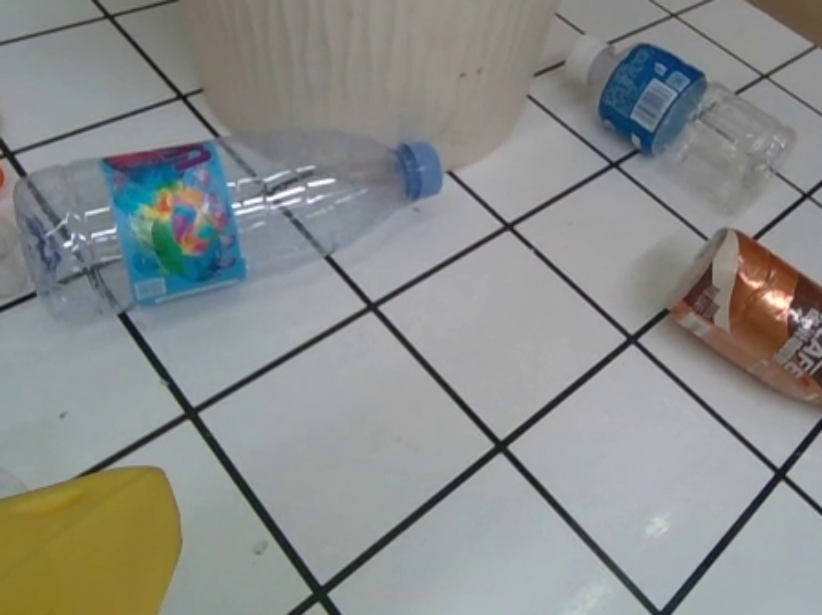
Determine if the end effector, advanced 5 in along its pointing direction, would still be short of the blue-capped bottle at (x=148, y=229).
yes

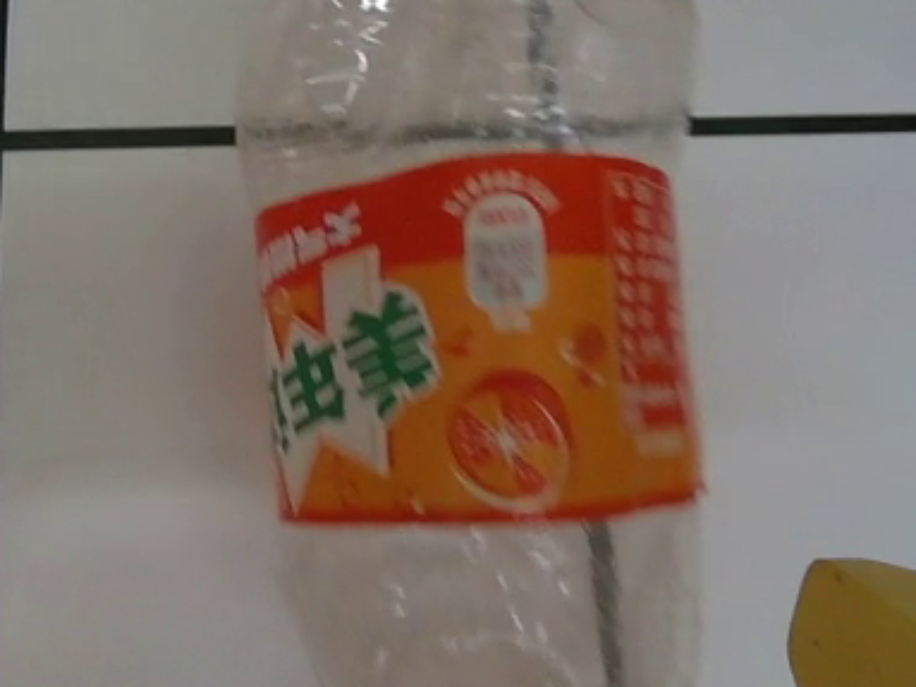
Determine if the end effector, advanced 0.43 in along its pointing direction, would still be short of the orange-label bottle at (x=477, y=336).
yes

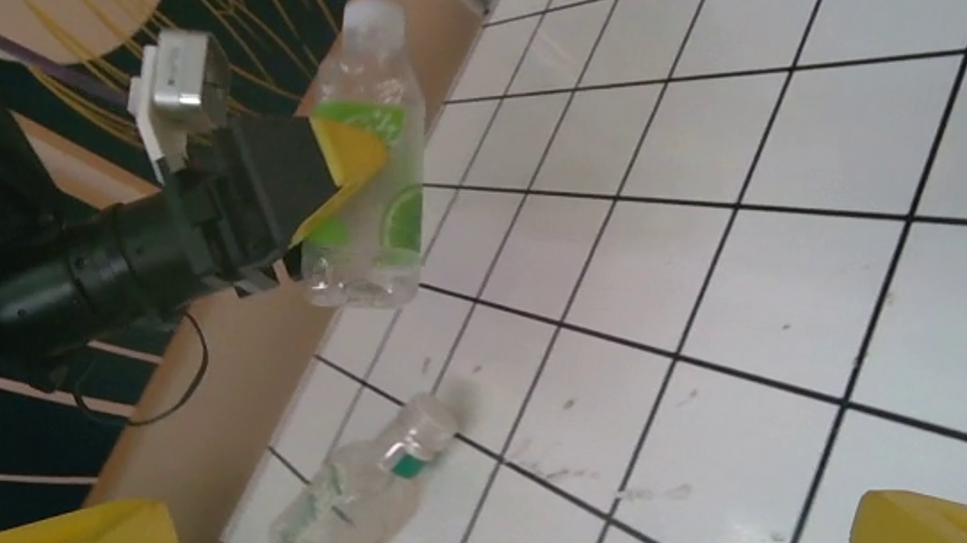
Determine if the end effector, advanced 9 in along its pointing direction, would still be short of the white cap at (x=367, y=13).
yes

